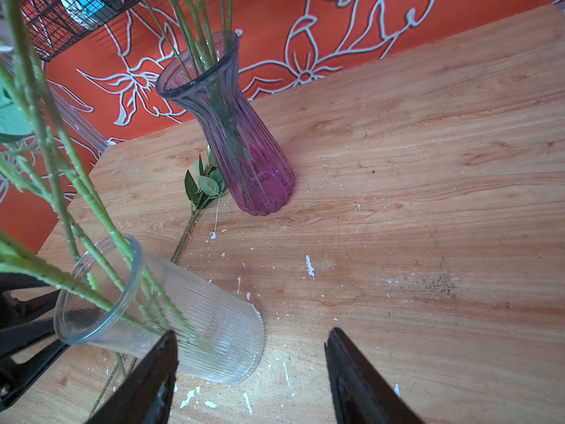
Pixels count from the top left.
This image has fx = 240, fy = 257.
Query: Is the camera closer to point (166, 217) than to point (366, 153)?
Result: No.
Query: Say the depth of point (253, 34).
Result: Its depth is about 50.0cm.
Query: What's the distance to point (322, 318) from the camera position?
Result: About 28.2cm from the camera.
